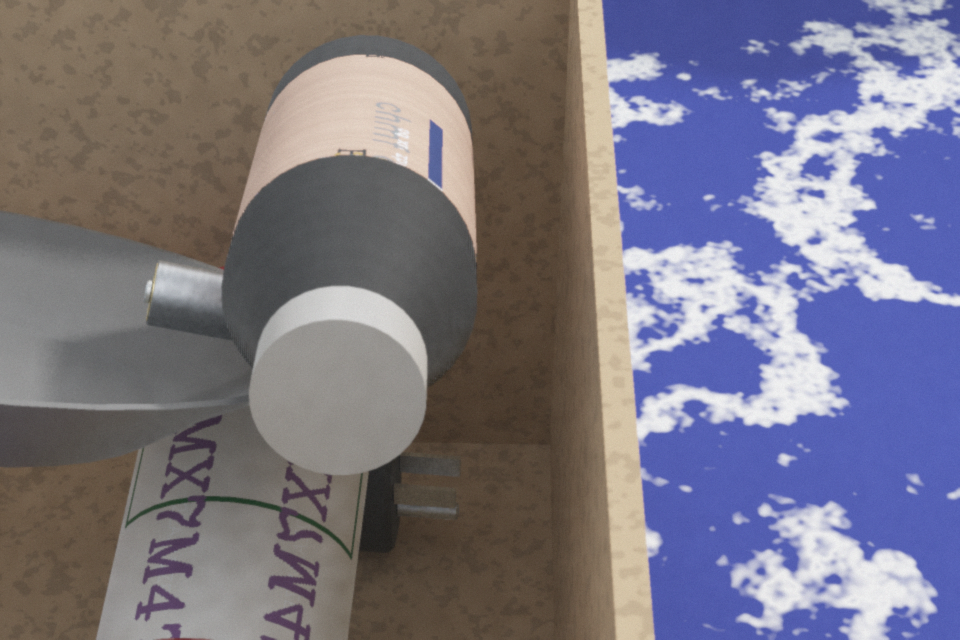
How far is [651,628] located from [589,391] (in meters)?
0.082

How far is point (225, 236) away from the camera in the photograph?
487mm

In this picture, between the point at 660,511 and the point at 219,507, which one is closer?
the point at 219,507

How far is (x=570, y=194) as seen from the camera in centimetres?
42.1

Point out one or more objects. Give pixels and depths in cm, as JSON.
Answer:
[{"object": "bottle", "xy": [354, 252], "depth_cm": 31.4}]

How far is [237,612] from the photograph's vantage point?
15.06 inches

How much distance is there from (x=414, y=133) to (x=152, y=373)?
0.094 m

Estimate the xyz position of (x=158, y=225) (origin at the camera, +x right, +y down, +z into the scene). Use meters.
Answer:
(-0.088, -0.026, 0.485)

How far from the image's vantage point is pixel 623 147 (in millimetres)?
670

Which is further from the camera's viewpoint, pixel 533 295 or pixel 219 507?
pixel 533 295

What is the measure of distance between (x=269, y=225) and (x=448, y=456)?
0.176 metres

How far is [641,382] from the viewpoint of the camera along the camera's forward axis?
0.560 metres

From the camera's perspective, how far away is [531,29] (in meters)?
0.447

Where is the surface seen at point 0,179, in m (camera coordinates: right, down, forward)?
(-0.129, -0.038, 0.477)

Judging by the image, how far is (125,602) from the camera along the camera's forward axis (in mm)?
391

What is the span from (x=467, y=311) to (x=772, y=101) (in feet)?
1.286

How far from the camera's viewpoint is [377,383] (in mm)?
299

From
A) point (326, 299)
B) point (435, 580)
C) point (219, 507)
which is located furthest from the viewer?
point (435, 580)
